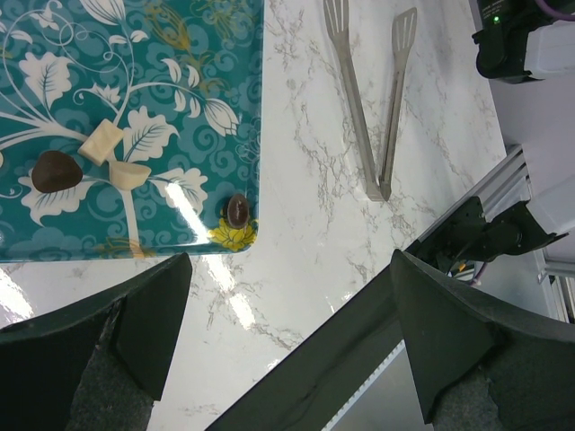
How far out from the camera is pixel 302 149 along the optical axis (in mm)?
424

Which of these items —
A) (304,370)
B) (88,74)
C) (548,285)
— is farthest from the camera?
(548,285)

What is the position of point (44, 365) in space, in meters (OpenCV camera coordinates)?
(-0.045, 0.027, 0.063)

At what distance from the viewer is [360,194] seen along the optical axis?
478mm

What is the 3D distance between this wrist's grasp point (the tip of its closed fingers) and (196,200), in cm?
22.3

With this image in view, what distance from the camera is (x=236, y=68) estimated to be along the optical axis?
370mm

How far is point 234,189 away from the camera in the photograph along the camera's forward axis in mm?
372

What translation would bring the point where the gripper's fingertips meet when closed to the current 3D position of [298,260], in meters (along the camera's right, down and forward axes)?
(0.009, 0.034, 0.275)

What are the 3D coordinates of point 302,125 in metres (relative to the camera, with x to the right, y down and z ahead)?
(0.012, -0.110, 0.423)

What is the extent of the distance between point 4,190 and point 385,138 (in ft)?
1.427

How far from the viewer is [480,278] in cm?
62.6

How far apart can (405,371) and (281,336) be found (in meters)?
0.240

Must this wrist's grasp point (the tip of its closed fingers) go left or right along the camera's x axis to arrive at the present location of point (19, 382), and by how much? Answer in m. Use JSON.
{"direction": "left", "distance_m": 0.044}

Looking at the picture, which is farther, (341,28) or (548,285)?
(548,285)

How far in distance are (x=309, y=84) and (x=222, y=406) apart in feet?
1.245

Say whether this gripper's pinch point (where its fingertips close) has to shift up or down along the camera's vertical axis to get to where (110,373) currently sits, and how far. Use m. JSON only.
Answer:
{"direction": "down", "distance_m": 0.020}

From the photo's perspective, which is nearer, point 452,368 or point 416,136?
point 452,368

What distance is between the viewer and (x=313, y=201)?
43.4 cm

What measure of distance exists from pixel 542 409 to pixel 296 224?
1.189ft

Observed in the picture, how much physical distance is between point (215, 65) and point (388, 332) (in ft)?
1.371

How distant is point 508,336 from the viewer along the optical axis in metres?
0.066

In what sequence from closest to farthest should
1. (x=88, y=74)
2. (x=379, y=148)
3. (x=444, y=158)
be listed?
(x=88, y=74) → (x=379, y=148) → (x=444, y=158)

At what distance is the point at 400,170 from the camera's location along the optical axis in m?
0.522

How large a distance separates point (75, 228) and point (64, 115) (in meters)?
0.094

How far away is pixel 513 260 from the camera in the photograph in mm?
711

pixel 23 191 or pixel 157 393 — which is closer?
pixel 157 393

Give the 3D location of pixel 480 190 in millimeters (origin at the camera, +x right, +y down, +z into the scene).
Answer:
(344, -48, 643)
